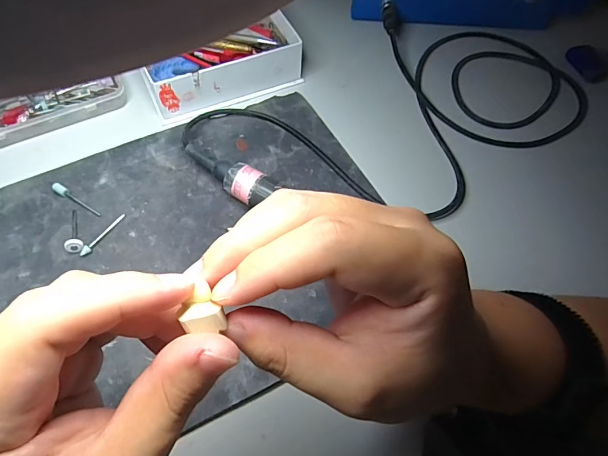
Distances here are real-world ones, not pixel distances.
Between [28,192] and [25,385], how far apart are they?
27.5 cm

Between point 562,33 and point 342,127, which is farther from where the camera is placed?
point 562,33

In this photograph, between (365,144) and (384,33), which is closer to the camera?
(365,144)

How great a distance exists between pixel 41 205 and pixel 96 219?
0.163 ft

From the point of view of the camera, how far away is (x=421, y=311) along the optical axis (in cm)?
13.5

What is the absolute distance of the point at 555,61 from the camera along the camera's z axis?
0.447 m

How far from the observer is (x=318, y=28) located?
450 millimetres

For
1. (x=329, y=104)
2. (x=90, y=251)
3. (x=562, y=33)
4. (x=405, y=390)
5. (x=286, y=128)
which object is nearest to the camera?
(x=405, y=390)

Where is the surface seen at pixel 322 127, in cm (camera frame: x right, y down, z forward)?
(1.7, -9.5, 37.3)

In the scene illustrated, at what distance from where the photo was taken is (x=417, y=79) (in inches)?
16.54

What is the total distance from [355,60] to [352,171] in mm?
148

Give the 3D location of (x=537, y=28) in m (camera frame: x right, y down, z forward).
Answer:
(0.276, -0.236, 0.478)

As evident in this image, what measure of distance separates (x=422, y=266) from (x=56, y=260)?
27.6 centimetres

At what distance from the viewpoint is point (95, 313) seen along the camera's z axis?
10.9 cm

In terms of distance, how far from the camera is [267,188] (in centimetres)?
30.0

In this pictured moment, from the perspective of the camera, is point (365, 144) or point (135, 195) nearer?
point (135, 195)

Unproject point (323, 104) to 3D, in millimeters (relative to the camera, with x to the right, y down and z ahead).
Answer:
(20, -128, 407)

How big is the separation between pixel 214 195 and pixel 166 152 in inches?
2.57

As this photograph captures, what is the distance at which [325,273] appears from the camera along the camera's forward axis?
0.123 metres

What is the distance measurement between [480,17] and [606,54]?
15.0cm

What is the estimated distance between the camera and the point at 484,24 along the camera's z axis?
464 mm

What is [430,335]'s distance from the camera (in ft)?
0.454

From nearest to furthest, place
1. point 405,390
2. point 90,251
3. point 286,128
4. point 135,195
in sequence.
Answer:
point 405,390 → point 90,251 → point 135,195 → point 286,128
